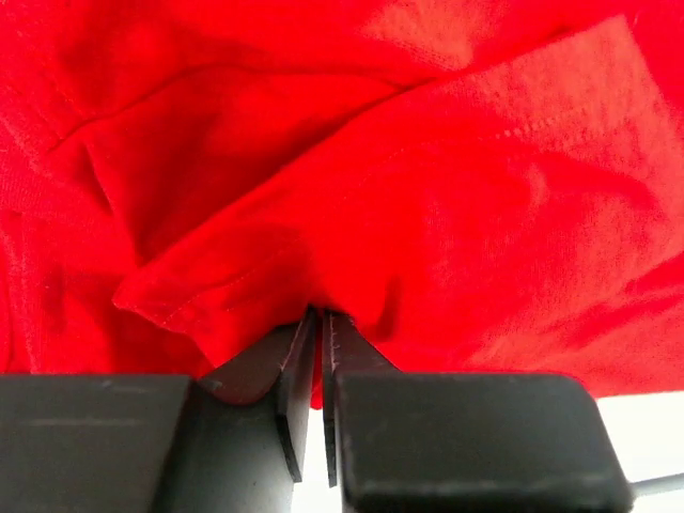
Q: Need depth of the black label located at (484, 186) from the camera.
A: I don't see a black label.
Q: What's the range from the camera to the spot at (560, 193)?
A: 13.4 cm
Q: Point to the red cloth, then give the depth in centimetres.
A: (449, 192), 12.7 cm
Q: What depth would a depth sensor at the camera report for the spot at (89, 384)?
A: 3.4 cm
